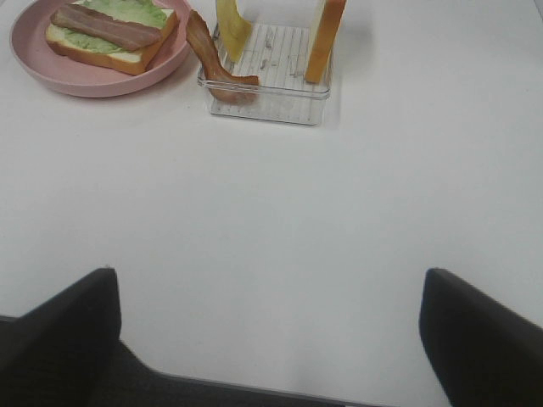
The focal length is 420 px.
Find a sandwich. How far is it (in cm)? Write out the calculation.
Pixel: (111, 36)
Endpoints: (51, 16), (162, 42)
Apparent size = √((162 − 51)² + (42 − 16)²) = 114 px
Physical size ≈ 12.8 cm
Depth = focal length × physical size ÷ apparent size = 420 × 12.8 ÷ 114 = 47.2 cm
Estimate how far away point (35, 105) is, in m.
0.45
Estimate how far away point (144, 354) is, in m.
0.31
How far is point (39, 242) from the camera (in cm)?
35.6
